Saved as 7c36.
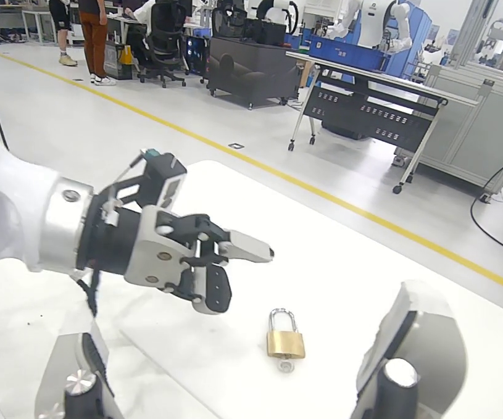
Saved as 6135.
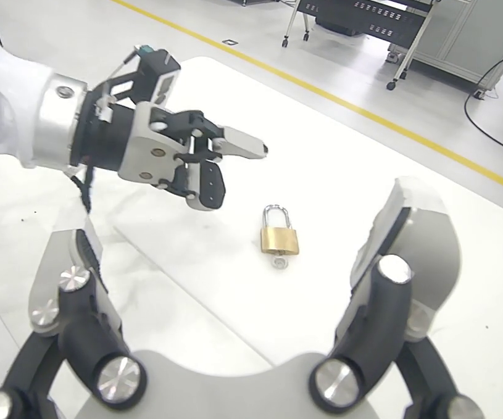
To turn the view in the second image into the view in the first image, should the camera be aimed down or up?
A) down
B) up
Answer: B) up
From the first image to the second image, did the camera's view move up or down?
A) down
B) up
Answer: A) down
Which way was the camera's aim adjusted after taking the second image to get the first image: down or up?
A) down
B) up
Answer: B) up
